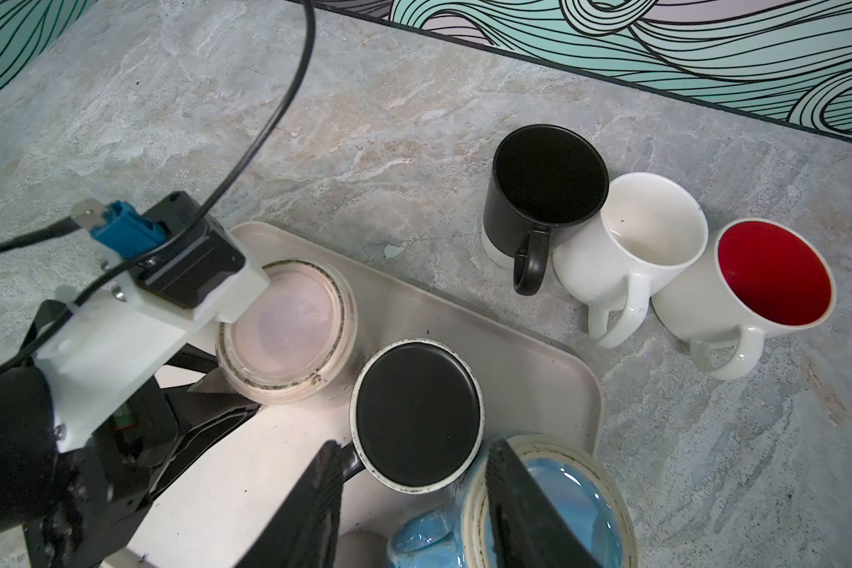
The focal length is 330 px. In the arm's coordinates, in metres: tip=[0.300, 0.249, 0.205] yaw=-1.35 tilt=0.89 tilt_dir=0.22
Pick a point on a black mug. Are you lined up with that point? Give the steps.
Black mug: at (548, 190)
Spot straight below the gripper: (409, 446)
Error right in the picture ≈ 0.130 m
Error up in the picture ≈ 0.203 m
Picture right, in the arm's axes = (cos(yaw), sin(yaw)) = (cos(-1.35), sin(-1.35)) = (0.219, -0.976)
Picture up, in the arm's axes = (-sin(yaw), cos(yaw)) = (0.976, 0.219)
Move = error right × picture right + error up × picture up = 0.130 × (0.219, -0.976) + 0.203 × (0.976, 0.219) = (0.227, -0.082) m
Target = tip + move = (0.300, 0.249) + (0.227, -0.082) = (0.527, 0.167) m
Distance to move = √(0.227² + (-0.082)²) = 0.241 m
Lined up (within 0.02 m)? 0.241 ≥ 0.02, so no
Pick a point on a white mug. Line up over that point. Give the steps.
White mug: at (610, 261)
Spot straight below the gripper: (409, 446)
Error right in the picture ≈ 0.160 m
Error up in the picture ≈ 0.126 m
Picture right, in the arm's axes = (cos(yaw), sin(yaw)) = (cos(-1.35), sin(-1.35)) = (0.219, -0.976)
Picture up, in the arm's axes = (-sin(yaw), cos(yaw)) = (0.976, 0.219)
Move = error right × picture right + error up × picture up = 0.160 × (0.219, -0.976) + 0.126 × (0.976, 0.219) = (0.158, -0.129) m
Target = tip + move = (0.300, 0.249) + (0.158, -0.129) = (0.458, 0.120) m
Distance to move = √(0.158² + (-0.129)²) = 0.204 m
Lined up already (within 0.02 m)? 0.204 ≥ 0.02, so no
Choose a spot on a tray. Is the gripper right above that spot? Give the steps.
Tray: at (205, 522)
Spot straight below the gripper: (409, 446)
Error right in the picture ≈ -0.157 m
Error up in the picture ≈ -0.052 m
Picture right, in the arm's axes = (cos(yaw), sin(yaw)) = (cos(-1.35), sin(-1.35)) = (0.219, -0.976)
Picture up, in the arm's axes = (-sin(yaw), cos(yaw)) = (0.976, 0.219)
Move = error right × picture right + error up × picture up = -0.157 × (0.219, -0.976) + (-0.052) × (0.976, 0.219) = (-0.085, 0.142) m
Target = tip + move = (0.300, 0.249) + (-0.085, 0.142) = (0.215, 0.391) m
Distance to move = √((-0.085)² + 0.142²) = 0.165 m
Lined up (within 0.02 m)? 0.165 ≥ 0.02, so no
